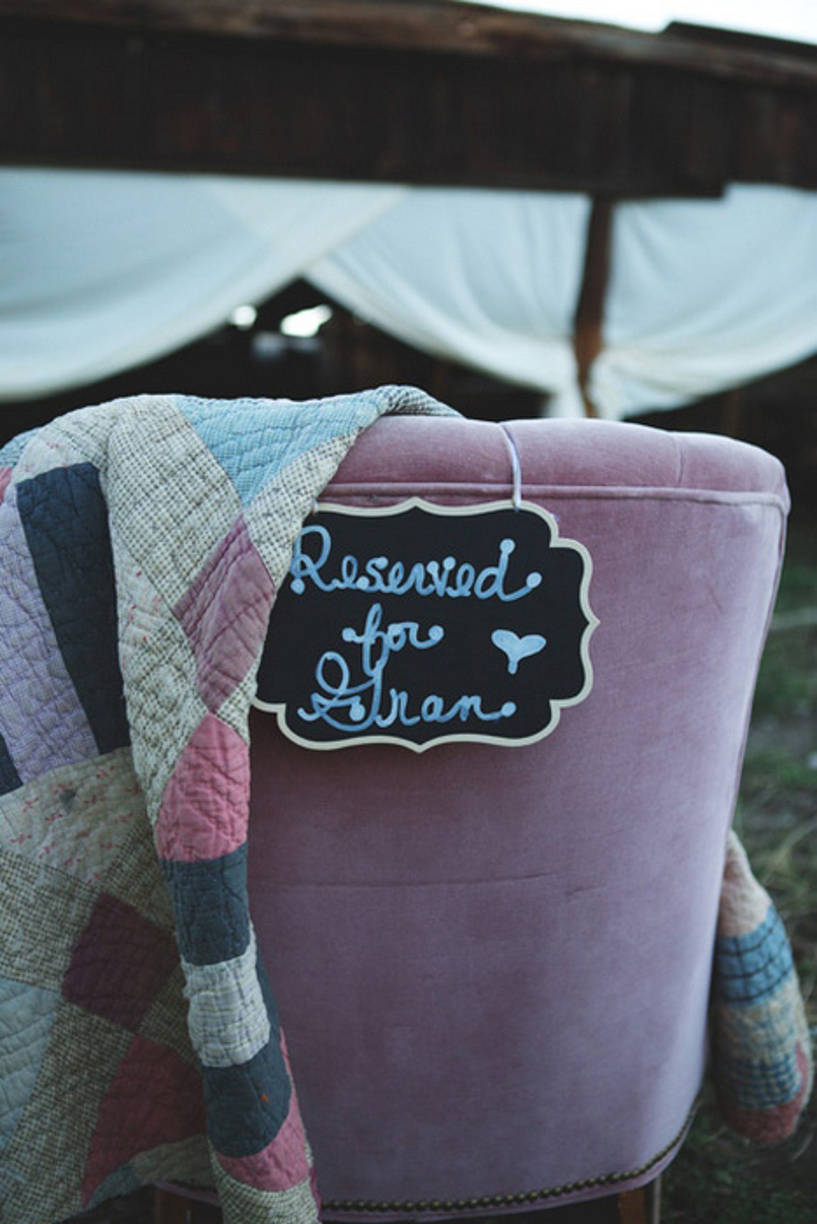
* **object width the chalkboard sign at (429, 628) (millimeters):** 248
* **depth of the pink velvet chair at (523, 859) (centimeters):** 103.1
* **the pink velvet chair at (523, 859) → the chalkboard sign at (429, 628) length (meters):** 0.225
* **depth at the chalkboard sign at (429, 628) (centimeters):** 94.8
